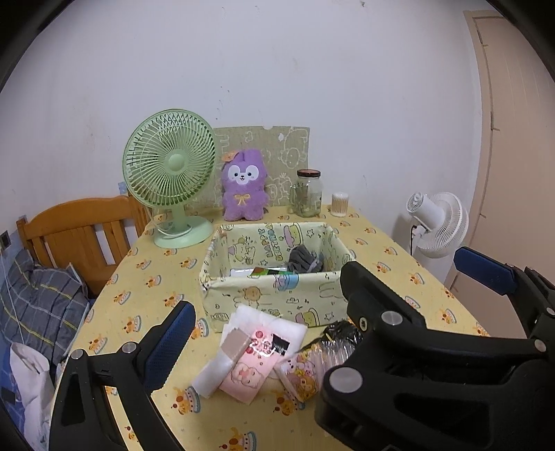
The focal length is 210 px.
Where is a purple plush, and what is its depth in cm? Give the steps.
Pixel: (245, 186)
Opposite edges: (222, 186), (265, 184)
Size in pixels = sqrt((265 - 222)^2 + (186 - 184)^2) = 43 px
Physical size: about 12.7 cm
Depth = focal length * physical size / size in pixels = 210 * 12.7 / 43 = 62.0 cm
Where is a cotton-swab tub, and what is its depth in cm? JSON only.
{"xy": [339, 205], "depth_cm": 65.4}
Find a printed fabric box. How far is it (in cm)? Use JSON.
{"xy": [278, 295], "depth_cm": 24.2}
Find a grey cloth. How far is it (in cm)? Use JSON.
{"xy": [305, 258], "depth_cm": 35.5}
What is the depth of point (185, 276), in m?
0.39
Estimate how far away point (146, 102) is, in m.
0.48
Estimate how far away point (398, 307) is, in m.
0.06
